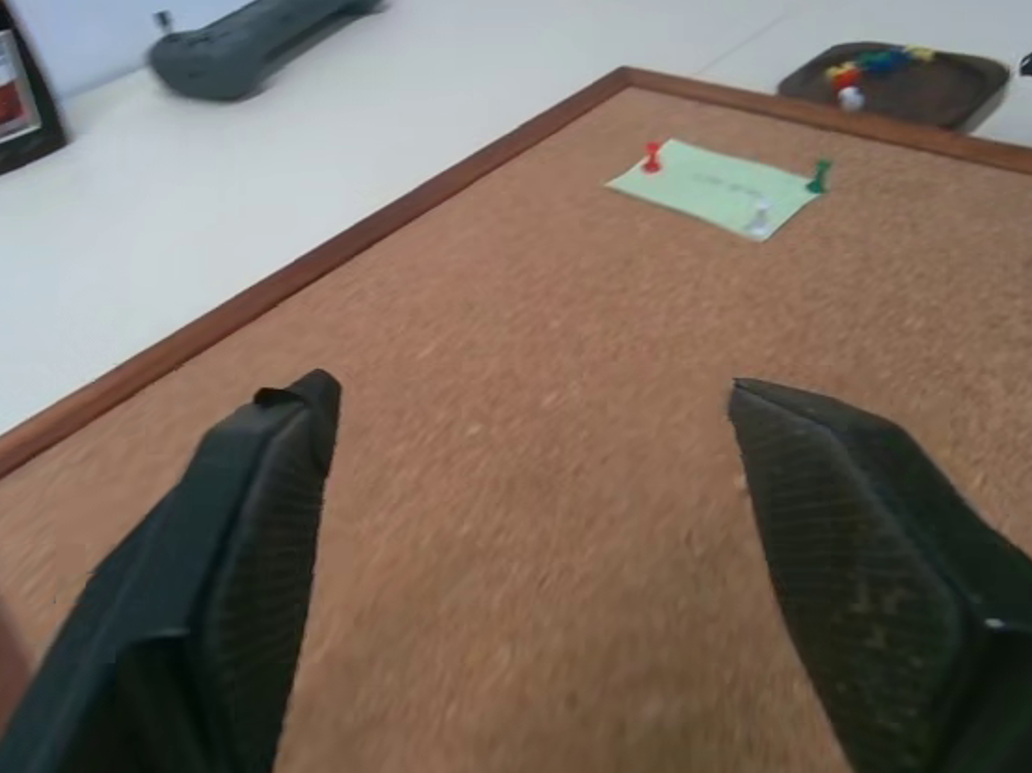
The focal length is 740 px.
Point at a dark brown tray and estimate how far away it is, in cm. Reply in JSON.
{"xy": [950, 92], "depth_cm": 34.1}
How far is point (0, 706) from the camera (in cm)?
17.8
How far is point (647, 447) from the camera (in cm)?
20.9
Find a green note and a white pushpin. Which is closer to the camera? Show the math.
Green note: at (747, 200), depth: about 29.6 cm
White pushpin: at (852, 101), depth: about 34.3 cm
Comparison: 29.6 < 34.3
Answer: green note
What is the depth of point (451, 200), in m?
0.330
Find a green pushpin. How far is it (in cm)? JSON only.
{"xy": [822, 166], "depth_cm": 29.2}
